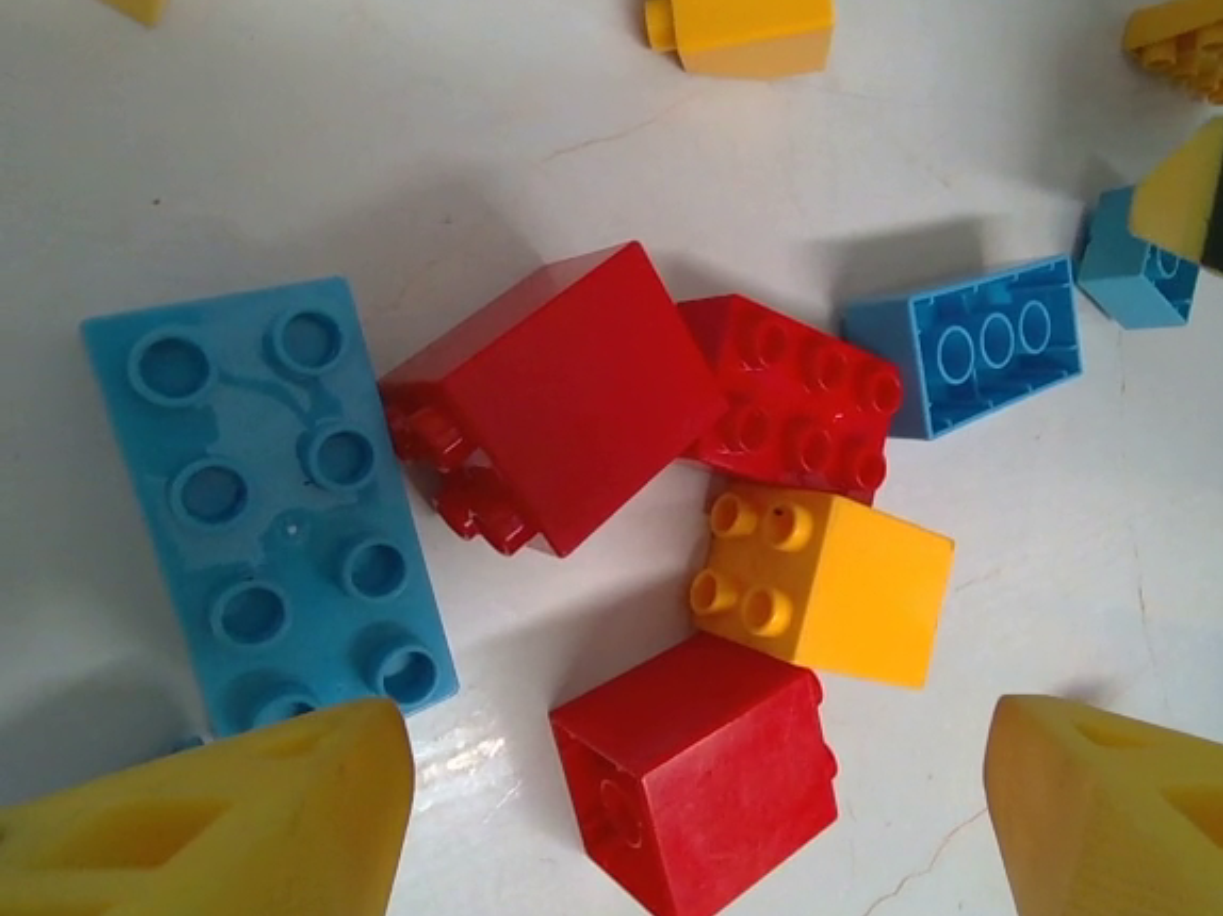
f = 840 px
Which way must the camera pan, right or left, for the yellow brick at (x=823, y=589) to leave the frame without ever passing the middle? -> left
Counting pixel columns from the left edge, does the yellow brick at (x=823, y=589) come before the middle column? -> no
